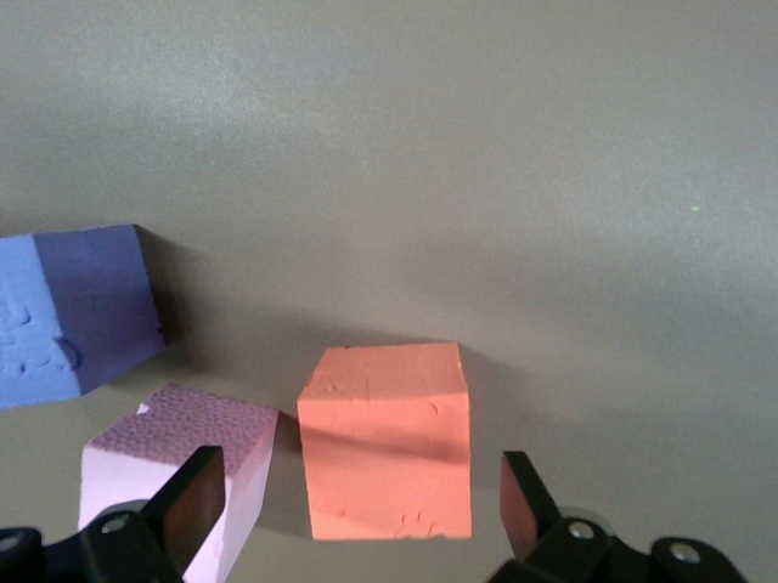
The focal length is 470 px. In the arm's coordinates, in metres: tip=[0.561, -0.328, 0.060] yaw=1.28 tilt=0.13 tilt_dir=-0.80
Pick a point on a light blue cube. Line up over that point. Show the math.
Light blue cube: pixel (79, 318)
Where the gripper would land: (366, 461)
Gap right in the picture ≈ -0.110 m
Gap up in the picture ≈ 0.053 m
Picture right, in the arm's axes = (cos(yaw), sin(yaw)) = (cos(1.28), sin(1.28)) = (0.287, 0.958)
Picture up, in the arm's axes = (-sin(yaw), cos(yaw)) = (-0.958, 0.287)
Move = gap right × picture right + gap up × picture up = -0.110 × (0.287, 0.958) + 0.053 × (-0.958, 0.287) = (-0.082, -0.090) m
Goal = tip + move = (0.561, -0.328) + (-0.082, -0.090) = (0.479, -0.418) m
Length of the move = √((-0.082)² + (-0.090)²) = 0.122 m
Lined up before the move (within 0.02 m)? 0.122 ≥ 0.02, so no
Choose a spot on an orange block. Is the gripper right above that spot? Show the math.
Orange block: pixel (384, 409)
Where the gripper would land: (366, 461)
Gap right in the picture ≈ 0.007 m
Gap up in the picture ≈ 0.021 m
Picture right, in the arm's axes = (cos(yaw), sin(yaw)) = (cos(1.28), sin(1.28)) = (0.287, 0.958)
Picture up, in the arm's axes = (-sin(yaw), cos(yaw)) = (-0.958, 0.287)
Move = gap right × picture right + gap up × picture up = 0.007 × (0.287, 0.958) + 0.021 × (-0.958, 0.287) = (-0.018, 0.013) m
Goal = tip + move = (0.561, -0.328) + (-0.018, 0.013) = (0.543, -0.315) m
Length of the move = √((-0.018)² + 0.013²) = 0.022 m
Lined up (within 0.02 m)? 0.022 ≥ 0.02, so no
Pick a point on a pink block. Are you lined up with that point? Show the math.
Pink block: pixel (128, 462)
Where the gripper would land: (366, 461)
Gap right in the picture ≈ -0.092 m
Gap up in the picture ≈ -0.003 m
Picture right, in the arm's axes = (cos(yaw), sin(yaw)) = (cos(1.28), sin(1.28)) = (0.287, 0.958)
Picture up, in the arm's axes = (-sin(yaw), cos(yaw)) = (-0.958, 0.287)
Move = gap right × picture right + gap up × picture up = -0.092 × (0.287, 0.958) + (-0.003) × (-0.958, 0.287) = (-0.024, -0.089) m
Goal = tip + move = (0.561, -0.328) + (-0.024, -0.089) = (0.537, -0.417) m
Length of the move = √((-0.024)² + (-0.089)²) = 0.092 m
Lined up (within 0.02 m)? 0.092 ≥ 0.02, so no
